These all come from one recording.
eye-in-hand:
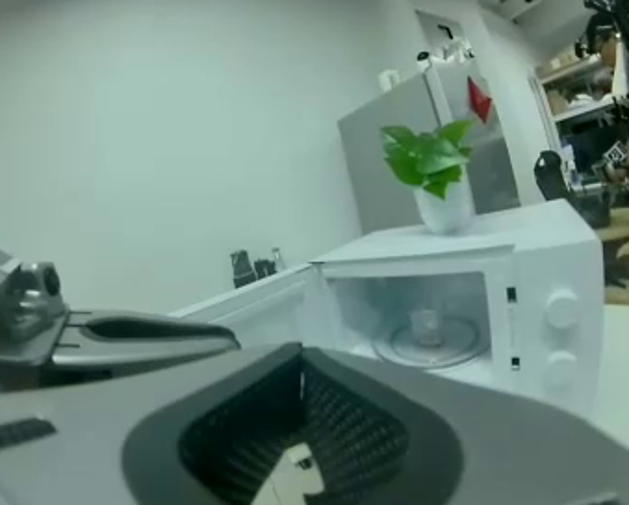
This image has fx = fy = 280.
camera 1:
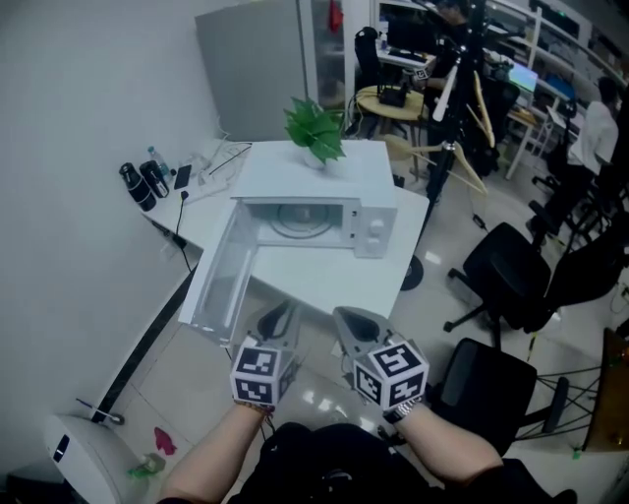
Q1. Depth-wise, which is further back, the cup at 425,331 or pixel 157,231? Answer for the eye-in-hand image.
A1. pixel 157,231

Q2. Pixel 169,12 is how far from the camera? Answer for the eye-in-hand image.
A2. 0.897 metres

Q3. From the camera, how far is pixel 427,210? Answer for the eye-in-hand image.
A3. 0.448 metres

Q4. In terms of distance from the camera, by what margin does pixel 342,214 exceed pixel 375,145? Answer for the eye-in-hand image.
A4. 0.239 metres

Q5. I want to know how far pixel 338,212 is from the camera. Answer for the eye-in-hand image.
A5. 1.271 metres

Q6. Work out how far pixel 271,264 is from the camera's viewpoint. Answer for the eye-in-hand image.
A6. 1.101 metres

